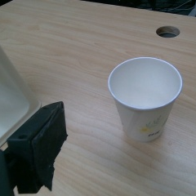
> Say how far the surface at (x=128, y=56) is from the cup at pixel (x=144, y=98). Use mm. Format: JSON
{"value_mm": 142}
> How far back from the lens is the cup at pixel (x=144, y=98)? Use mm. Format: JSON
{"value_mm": 215}
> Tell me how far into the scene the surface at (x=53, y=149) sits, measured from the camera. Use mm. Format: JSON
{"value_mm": 82}
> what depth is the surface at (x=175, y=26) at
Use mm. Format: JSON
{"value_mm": 377}
